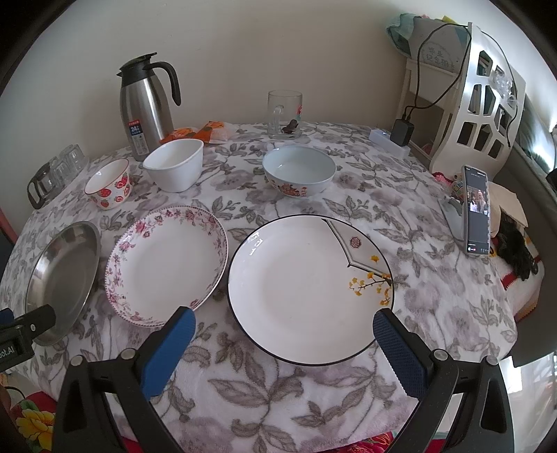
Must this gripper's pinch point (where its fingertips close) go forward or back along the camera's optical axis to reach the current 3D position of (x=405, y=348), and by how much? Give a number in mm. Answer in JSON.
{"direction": "back", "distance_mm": 61}

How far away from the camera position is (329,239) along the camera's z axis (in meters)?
0.277

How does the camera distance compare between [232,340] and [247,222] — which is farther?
[247,222]

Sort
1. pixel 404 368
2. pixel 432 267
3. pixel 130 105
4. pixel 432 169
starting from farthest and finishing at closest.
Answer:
1. pixel 432 169
2. pixel 130 105
3. pixel 432 267
4. pixel 404 368

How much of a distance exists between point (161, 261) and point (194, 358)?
13.9 cm

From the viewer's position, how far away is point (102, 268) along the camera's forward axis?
245 mm

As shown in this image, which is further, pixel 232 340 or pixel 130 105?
pixel 130 105

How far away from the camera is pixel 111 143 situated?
49.3 centimetres

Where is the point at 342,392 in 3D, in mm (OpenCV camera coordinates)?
(60, 147, 171)

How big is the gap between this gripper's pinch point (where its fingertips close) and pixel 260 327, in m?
0.088

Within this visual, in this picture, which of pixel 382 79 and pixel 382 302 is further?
pixel 382 79

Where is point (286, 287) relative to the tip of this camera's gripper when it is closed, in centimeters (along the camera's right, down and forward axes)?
(0.4, 1.2, 11.5)

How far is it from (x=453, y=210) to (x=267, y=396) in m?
0.470

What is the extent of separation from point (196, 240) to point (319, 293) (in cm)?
17.7

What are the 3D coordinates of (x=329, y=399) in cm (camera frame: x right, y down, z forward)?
(4.7, 15.1, 16.8)

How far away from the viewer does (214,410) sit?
157mm

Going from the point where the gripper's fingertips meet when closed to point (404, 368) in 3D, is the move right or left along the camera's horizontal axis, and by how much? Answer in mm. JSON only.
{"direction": "right", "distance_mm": 49}

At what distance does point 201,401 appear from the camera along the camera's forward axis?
0.529 ft

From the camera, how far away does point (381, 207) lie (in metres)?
0.334

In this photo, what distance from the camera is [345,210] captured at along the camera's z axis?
0.324m

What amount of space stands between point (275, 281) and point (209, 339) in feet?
0.332

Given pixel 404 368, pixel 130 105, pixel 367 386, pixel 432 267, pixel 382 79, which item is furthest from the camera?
pixel 382 79

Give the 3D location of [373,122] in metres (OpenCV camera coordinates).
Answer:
(0.311, -0.423, 0.597)

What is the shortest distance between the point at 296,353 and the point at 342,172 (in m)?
0.338

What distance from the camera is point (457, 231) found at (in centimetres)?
30.8

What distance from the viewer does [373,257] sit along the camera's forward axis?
247 millimetres

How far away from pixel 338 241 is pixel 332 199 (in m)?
0.097
